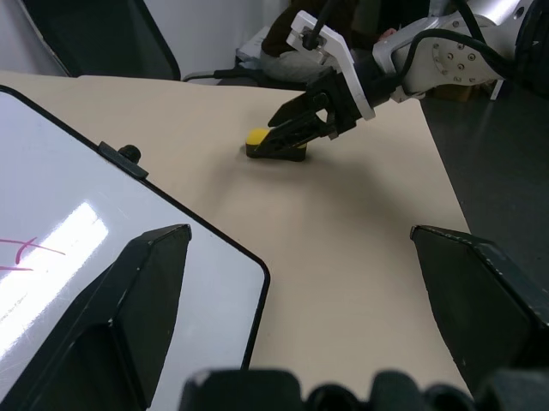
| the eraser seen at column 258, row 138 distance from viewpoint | 15.4 in. |
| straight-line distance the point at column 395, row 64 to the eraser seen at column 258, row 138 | 6.4 in. |
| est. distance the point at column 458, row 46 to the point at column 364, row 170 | 5.9 in. |
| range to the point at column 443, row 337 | 3.3 in. |
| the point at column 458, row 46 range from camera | 10.6 in. |
